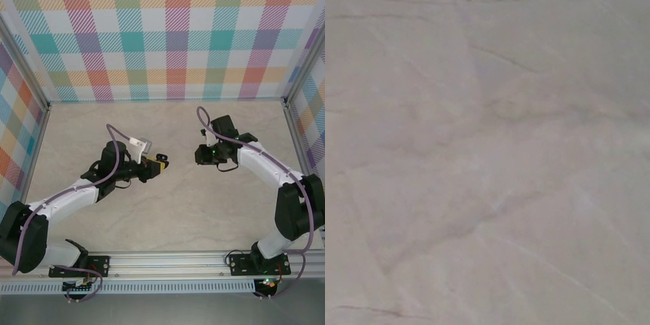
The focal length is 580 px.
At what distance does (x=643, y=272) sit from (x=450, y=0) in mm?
115

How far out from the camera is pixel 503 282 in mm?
206

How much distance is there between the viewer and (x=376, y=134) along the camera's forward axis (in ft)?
0.718

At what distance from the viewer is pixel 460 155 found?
0.211 meters

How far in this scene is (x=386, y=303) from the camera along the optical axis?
0.707 ft

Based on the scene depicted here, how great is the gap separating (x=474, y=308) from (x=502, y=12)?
0.105 m

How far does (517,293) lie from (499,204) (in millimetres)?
31

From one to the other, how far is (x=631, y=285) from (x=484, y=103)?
0.078 meters

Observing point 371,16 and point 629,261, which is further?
point 371,16

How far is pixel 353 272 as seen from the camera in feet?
0.717

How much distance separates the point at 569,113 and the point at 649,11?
4.0 centimetres

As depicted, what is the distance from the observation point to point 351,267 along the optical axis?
0.219 m

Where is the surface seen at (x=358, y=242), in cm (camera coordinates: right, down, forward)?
(-5.0, 3.1, 21.9)

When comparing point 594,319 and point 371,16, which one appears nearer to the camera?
point 594,319

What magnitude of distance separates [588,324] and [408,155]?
86 mm

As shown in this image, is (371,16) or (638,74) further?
(371,16)

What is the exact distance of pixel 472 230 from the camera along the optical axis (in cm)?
20.9

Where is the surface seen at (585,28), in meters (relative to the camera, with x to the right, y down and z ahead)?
(0.032, -0.044, 0.203)

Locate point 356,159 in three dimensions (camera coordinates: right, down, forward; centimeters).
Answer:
(-5.0, -0.1, 22.0)

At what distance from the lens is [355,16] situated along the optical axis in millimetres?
223

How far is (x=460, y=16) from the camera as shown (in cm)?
21.3
